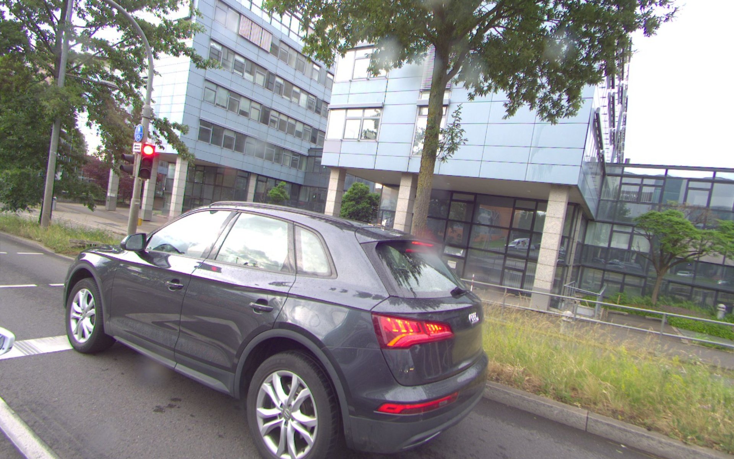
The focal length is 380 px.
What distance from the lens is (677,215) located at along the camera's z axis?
1799 cm

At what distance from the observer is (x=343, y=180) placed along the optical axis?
23.2 m

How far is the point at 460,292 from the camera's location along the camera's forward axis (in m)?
2.76

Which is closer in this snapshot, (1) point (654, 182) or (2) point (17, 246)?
(2) point (17, 246)

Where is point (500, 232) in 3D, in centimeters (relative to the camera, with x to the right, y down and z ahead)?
(810, -42, 2306)

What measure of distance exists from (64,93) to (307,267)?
13.1 m

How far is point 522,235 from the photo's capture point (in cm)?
2245

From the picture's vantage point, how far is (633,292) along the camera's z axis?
87.9ft

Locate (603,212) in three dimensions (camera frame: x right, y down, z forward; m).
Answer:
(17.32, -1.95, 27.89)

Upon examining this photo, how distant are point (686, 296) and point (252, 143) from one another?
37357mm

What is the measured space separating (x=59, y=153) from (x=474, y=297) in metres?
17.0

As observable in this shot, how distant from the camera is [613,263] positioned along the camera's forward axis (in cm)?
2737

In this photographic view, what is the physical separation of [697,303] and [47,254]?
33856mm

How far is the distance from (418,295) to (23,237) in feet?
44.9

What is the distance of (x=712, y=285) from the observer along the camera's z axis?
960 inches

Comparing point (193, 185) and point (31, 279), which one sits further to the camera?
point (193, 185)

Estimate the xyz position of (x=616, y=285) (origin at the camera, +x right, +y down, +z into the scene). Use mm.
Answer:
(17987, 3205, 27323)

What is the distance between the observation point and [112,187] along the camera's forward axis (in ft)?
130

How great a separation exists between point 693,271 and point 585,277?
6.26 metres

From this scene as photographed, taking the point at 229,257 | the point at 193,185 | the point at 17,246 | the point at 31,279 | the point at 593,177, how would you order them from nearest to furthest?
the point at 229,257 < the point at 31,279 < the point at 17,246 < the point at 593,177 < the point at 193,185

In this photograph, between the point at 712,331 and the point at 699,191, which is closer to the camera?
the point at 712,331

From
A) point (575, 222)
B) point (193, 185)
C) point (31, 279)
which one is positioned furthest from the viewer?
point (193, 185)

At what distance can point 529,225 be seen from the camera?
84.7 ft
